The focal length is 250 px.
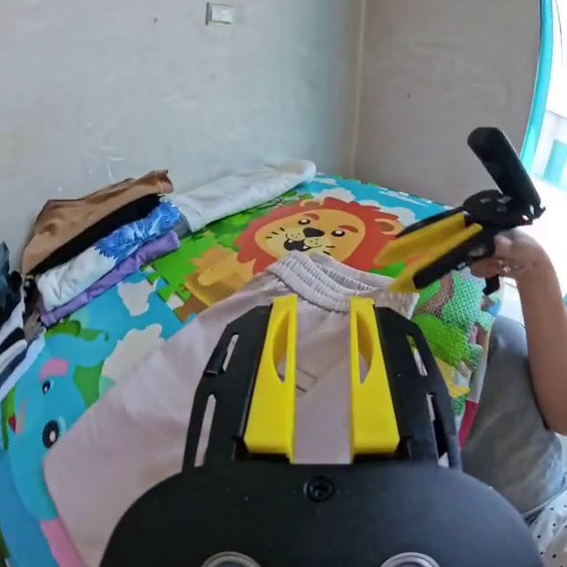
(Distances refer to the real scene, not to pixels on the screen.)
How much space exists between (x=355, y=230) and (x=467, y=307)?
0.317 m

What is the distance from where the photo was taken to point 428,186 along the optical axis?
1390 millimetres

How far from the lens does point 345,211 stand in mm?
660

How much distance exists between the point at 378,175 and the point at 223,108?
1198 mm

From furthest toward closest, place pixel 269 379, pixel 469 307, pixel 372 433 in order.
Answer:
1. pixel 469 307
2. pixel 269 379
3. pixel 372 433

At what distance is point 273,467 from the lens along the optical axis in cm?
4.9

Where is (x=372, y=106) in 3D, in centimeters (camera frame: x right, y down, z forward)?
(54.9, -120.1, 134.4)

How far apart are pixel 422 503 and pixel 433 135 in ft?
5.736

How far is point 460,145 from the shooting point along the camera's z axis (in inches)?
43.43

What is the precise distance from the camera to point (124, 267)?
52.9 cm

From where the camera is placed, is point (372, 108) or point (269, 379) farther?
point (372, 108)

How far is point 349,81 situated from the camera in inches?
48.87

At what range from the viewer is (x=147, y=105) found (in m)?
0.665

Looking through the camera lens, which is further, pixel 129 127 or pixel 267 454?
pixel 129 127

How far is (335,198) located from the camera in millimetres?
742

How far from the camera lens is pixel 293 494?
0.043 metres

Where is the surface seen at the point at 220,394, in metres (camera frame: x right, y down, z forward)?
(-0.022, 0.036, 0.076)

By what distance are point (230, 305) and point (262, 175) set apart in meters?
0.601

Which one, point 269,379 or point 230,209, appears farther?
point 230,209

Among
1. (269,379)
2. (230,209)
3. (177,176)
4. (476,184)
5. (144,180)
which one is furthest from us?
(476,184)

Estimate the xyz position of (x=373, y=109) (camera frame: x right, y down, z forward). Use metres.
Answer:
(0.556, -1.184, 1.350)

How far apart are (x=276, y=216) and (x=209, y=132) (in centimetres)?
55.1

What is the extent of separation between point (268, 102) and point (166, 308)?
1.043 metres
